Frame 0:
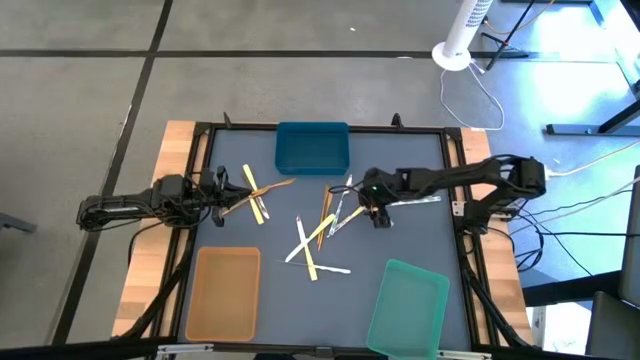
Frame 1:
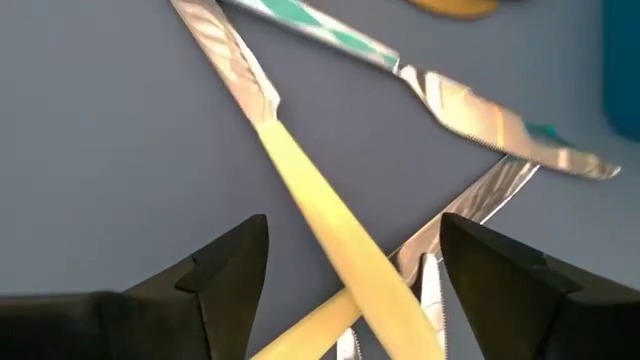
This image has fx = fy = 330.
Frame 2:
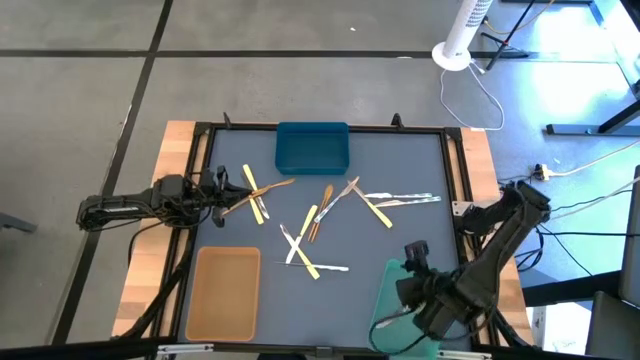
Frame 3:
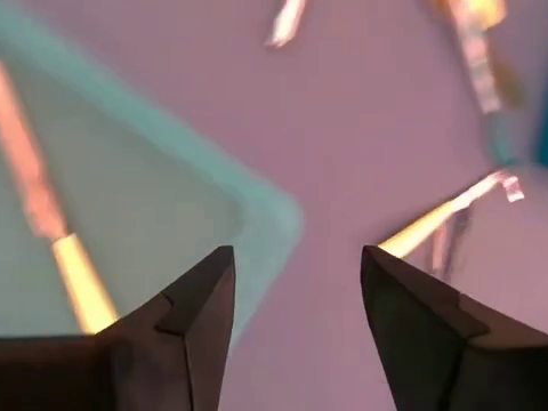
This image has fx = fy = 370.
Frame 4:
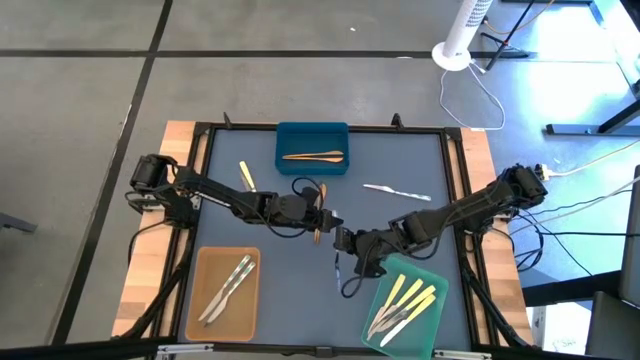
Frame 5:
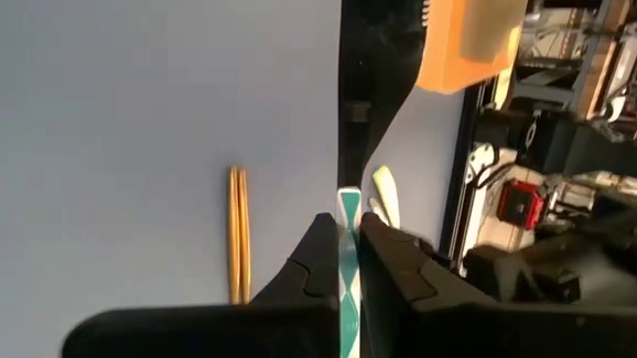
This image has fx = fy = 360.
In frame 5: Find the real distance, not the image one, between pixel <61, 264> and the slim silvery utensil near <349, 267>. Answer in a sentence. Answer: From pixel <61, 264> to the slim silvery utensil near <349, 267> it is 180 millimetres.
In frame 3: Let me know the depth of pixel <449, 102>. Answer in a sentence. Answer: Pixel <449, 102> is at a depth of 353 millimetres.
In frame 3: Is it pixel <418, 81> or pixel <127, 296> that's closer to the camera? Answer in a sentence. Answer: Pixel <418, 81> and pixel <127, 296> differ in depth, and the closer of them is pixel <127, 296>.
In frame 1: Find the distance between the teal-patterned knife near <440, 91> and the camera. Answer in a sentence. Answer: The z-distance from the camera to the teal-patterned knife near <440, 91> is 142 millimetres.
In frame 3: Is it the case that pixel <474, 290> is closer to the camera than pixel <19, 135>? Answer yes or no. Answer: no
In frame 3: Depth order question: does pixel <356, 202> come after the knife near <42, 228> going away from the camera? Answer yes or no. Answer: yes
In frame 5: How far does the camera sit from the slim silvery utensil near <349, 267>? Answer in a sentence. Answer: The camera's distance to the slim silvery utensil near <349, 267> comes out to 94 millimetres.
